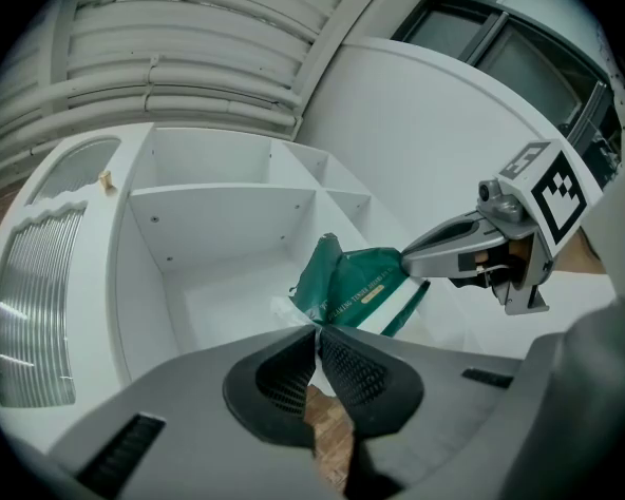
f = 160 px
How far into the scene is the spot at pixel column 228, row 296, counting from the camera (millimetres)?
373 millimetres
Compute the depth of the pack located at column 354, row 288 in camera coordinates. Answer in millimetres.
140 millimetres
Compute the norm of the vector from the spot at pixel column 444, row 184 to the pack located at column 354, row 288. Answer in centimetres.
78.5 centimetres
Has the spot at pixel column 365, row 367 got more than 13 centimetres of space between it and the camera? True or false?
false
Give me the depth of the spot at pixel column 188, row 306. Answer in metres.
0.312 metres
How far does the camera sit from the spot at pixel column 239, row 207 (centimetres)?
30.6 centimetres
